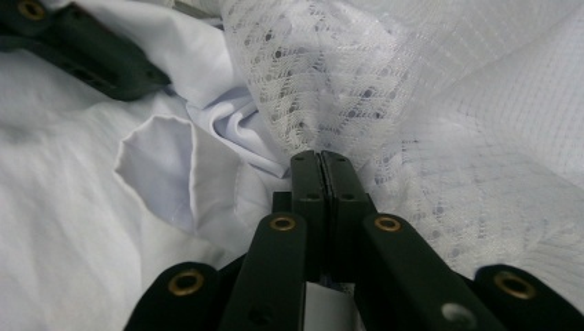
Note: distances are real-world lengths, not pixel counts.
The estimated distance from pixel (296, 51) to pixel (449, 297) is 94 millimeters.
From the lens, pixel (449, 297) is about 49 millimeters away.
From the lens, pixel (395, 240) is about 63 millimeters away.
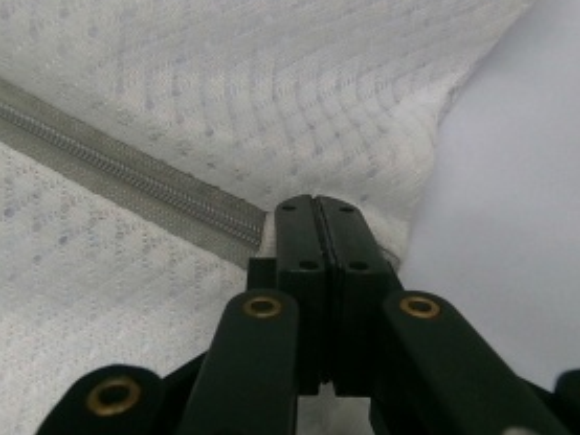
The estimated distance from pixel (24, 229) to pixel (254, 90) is 73 millimeters.
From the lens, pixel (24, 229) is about 115 millimeters away.
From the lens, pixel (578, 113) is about 140 millimeters away.
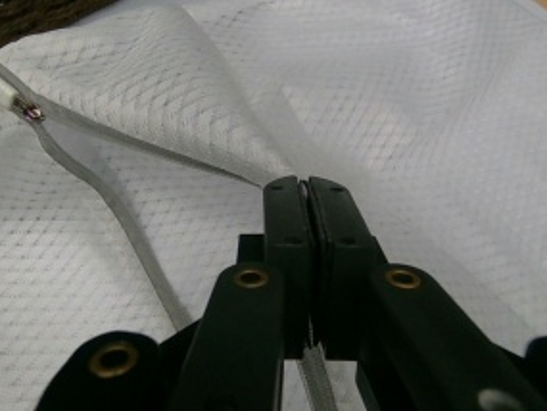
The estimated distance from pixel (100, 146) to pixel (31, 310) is 86 millimeters.
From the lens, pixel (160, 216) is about 216 millimeters away.
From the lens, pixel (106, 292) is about 200 millimeters away.
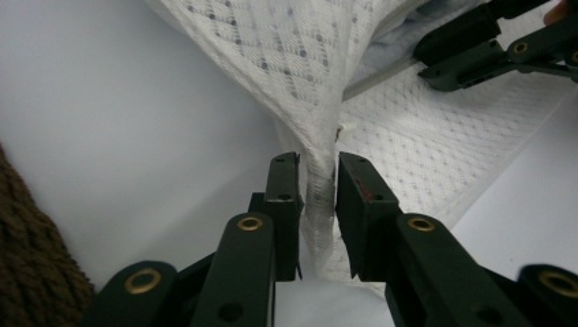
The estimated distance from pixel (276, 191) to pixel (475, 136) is 157 millimeters.
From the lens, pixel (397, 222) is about 67 millimeters away.
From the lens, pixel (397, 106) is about 174 millimeters away.
